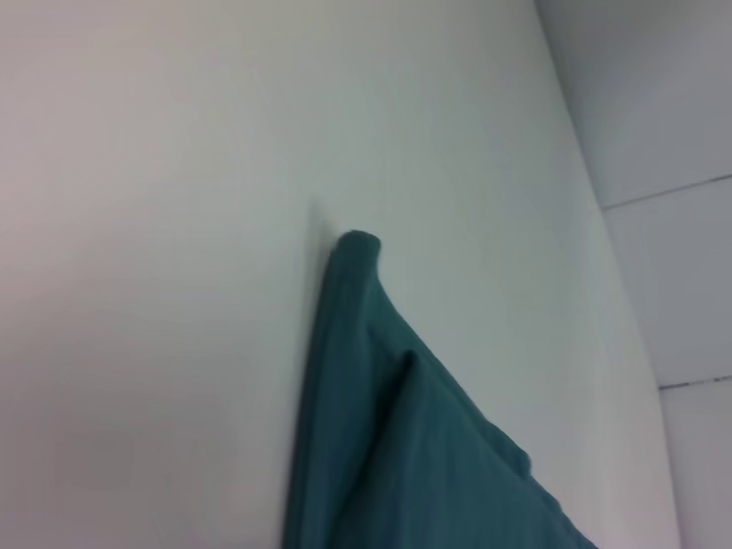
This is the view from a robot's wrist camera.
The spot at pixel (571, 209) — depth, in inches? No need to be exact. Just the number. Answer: 31
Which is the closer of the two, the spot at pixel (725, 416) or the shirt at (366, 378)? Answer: shirt at (366, 378)
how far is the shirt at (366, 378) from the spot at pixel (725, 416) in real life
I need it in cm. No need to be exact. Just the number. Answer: 113
